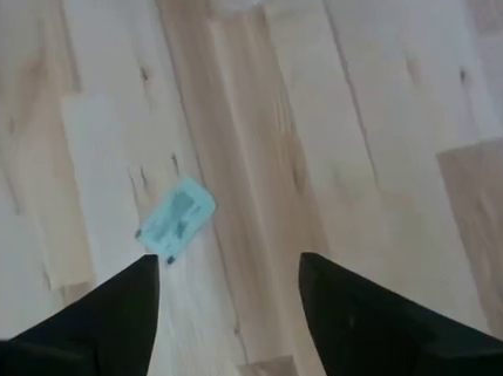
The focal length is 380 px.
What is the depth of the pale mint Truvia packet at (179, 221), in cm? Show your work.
True size ≈ 3.4 cm
Edge pixels: (159, 205), (195, 234)
Apparent size = sqrt((195 - 159)^2 + (234 - 205)^2) = 46 px
Depth = focal length * true size / apparent size = 380 * 3.4 / 46 = 28.1 cm
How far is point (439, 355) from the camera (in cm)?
5.5
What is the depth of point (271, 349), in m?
0.268
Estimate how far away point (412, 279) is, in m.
0.259
